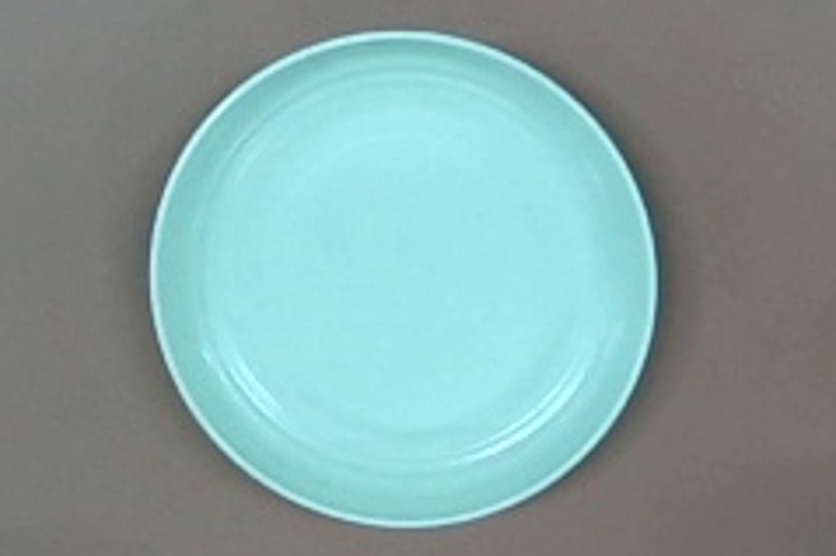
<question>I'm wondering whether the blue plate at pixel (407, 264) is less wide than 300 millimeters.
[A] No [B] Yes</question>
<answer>B</answer>
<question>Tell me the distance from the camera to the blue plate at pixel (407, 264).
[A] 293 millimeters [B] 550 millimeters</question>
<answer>B</answer>
